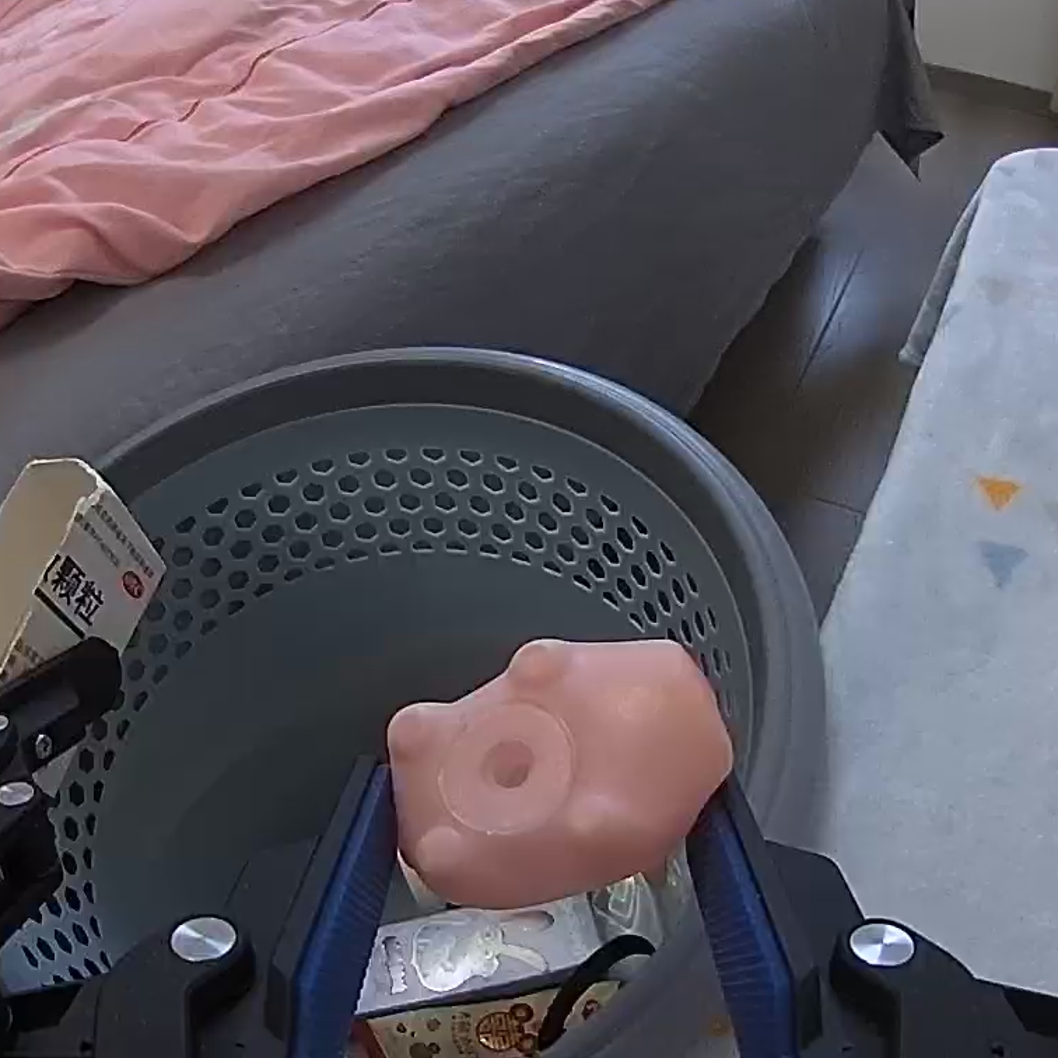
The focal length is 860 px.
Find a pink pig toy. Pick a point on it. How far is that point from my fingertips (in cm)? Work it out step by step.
Where the fingertips would meet: at (551, 800), depth: about 12.9 cm
Pink pig toy: at (568, 773), depth: about 10.4 cm
Forward = object depth - fingertip depth = 10.4 - 12.9 = -2.5 cm
Right of the fingertips: about 0.2 cm
Down from the fingertips: about -1.1 cm
Straight-line distance = sqrt(forward^2 + right^2 + down^2) = sqrt((-2.5)^2 + 0.2^2 + (-1.1)^2) = 2.7 cm
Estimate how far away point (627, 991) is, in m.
0.147
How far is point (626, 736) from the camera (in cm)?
10.4
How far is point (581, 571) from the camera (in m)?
0.319
